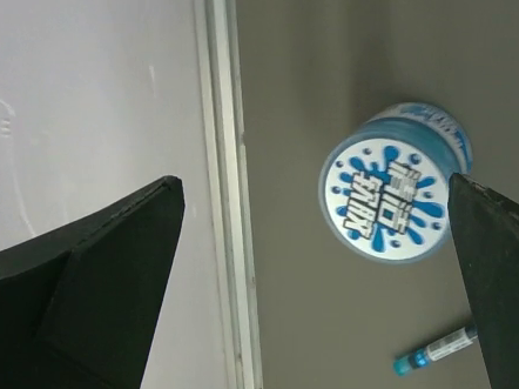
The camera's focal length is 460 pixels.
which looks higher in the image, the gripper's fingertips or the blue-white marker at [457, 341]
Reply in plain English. The gripper's fingertips are higher in the image.
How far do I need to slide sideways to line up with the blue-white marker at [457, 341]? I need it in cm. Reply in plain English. The TCP must translate sideways to align with the blue-white marker at [457, 341], by 8.9 cm to the right.
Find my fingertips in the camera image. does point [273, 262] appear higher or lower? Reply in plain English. In the camera image, point [273, 262] appears lower than the fingertips.
